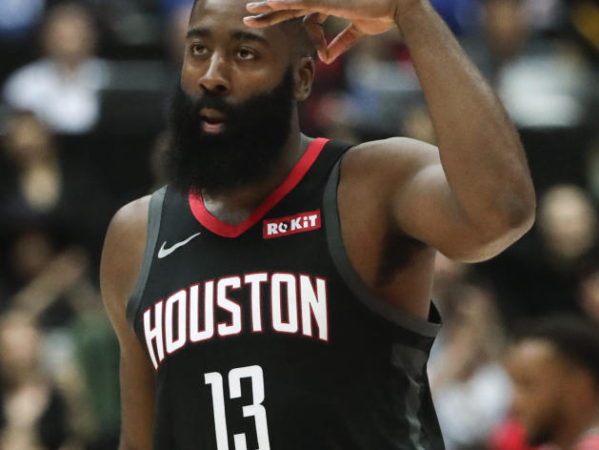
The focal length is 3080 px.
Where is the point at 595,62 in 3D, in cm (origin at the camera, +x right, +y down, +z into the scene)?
(242, -132, 2509)

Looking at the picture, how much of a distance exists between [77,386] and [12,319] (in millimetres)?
594

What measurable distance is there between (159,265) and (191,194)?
0.25 meters

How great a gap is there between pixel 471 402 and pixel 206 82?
1162 cm

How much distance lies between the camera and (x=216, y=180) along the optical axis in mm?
7108

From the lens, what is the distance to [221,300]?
6891 mm

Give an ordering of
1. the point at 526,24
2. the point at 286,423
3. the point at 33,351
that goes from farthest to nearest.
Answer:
the point at 526,24, the point at 33,351, the point at 286,423

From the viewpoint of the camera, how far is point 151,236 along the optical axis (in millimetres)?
7437

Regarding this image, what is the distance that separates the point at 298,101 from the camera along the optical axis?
7174 mm

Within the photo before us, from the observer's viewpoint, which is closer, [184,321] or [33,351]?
[184,321]

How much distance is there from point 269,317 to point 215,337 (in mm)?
139

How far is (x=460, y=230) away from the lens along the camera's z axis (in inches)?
246

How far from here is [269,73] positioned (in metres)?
6.96

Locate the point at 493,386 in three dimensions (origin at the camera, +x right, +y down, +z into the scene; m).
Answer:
(1.17, 0.97, 18.53)

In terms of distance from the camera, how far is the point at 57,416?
716 inches

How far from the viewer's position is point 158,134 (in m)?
21.3

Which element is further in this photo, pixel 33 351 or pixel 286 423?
pixel 33 351

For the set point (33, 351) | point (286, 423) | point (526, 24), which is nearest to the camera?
point (286, 423)

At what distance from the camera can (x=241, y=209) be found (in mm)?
7214

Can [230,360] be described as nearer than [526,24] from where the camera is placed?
Yes

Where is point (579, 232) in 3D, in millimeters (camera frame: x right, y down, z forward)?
(1830, 47, 20116)

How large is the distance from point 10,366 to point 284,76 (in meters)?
11.6

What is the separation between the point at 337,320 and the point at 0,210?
13.5 metres
